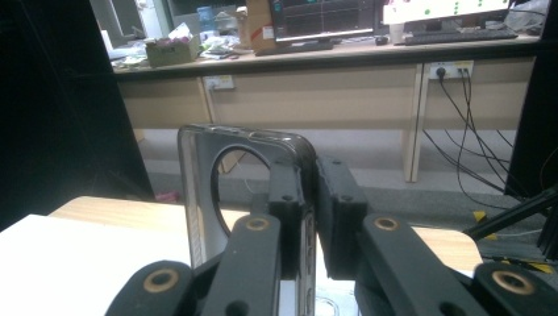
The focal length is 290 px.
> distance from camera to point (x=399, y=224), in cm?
Estimated at 7.0 cm.
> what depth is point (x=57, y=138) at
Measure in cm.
Depth: 140.0 cm.
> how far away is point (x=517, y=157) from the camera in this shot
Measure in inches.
Around 44.2 in.
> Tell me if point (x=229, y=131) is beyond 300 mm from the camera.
Nope.
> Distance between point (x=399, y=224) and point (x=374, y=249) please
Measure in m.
My estimate is 0.011 m.
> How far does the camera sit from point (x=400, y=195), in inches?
It's 62.6 in away.
